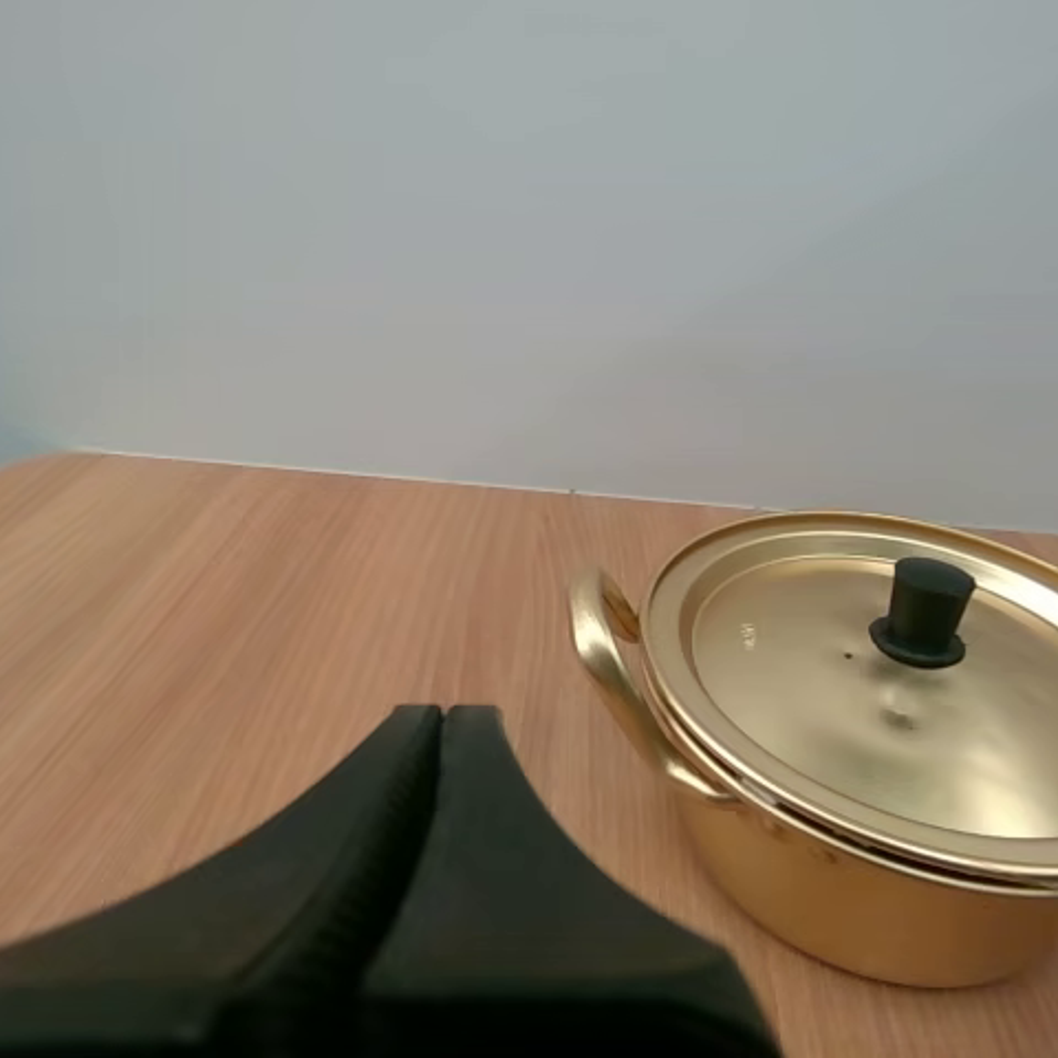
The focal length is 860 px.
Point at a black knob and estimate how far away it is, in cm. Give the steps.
Location: (933, 589)
Opposite edges: (913, 666), (930, 557)
Size in the image = √((930 − 913)² + (666 − 557)²) = 110 px
Real size ≈ 3.3 cm
Distance = focal length × real size ÷ size in the image = 860 × 3.3 ÷ 110 = 25.8 cm
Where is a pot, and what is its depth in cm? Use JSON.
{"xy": [929, 748], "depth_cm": 22.8}
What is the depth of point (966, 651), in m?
0.257
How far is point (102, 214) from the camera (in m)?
0.449
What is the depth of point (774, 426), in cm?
47.6
